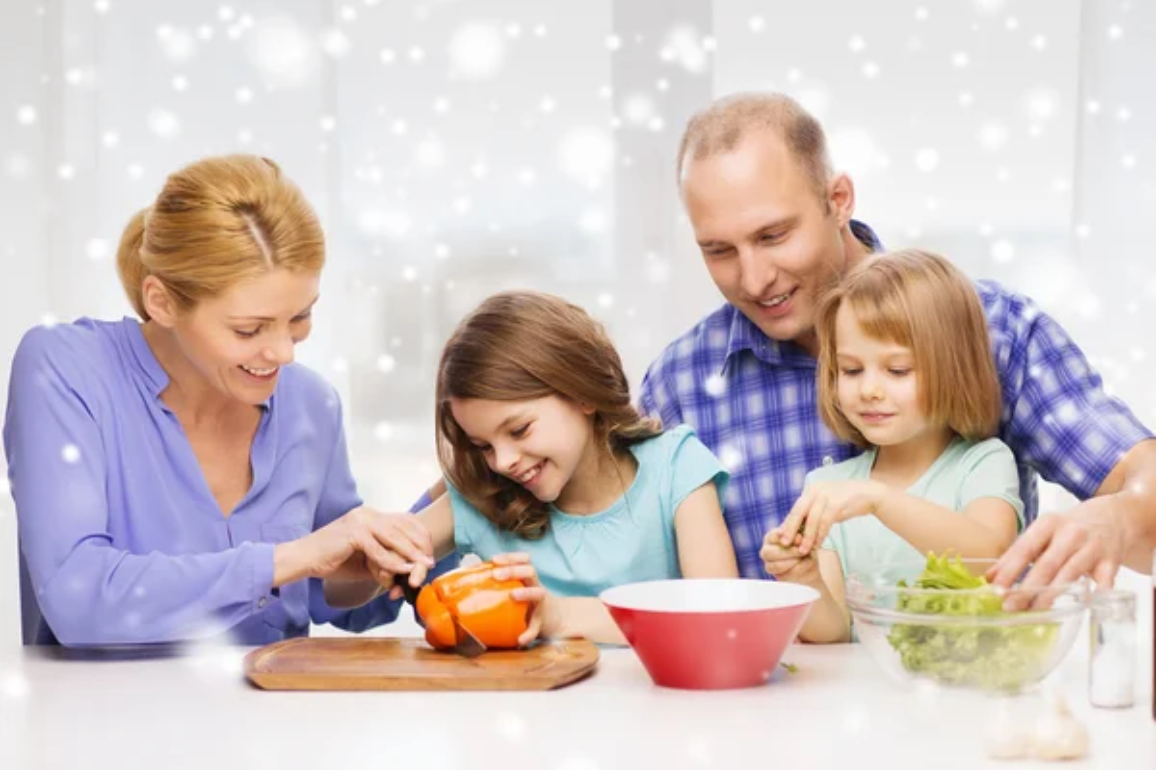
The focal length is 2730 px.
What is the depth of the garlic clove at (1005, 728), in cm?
205.2
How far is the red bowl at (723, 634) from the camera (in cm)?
225.2
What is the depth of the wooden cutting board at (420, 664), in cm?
234.3
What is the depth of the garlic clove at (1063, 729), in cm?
204.1
